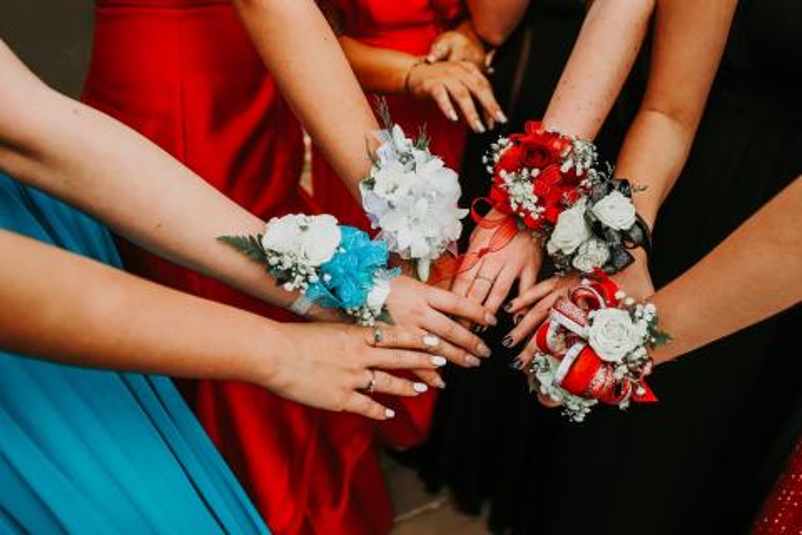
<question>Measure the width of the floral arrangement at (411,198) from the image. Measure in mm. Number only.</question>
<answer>88</answer>
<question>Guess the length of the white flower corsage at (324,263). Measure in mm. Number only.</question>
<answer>154</answer>
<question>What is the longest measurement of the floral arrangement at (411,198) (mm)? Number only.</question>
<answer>166</answer>
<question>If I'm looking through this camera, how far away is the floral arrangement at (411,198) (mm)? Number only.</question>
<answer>958</answer>
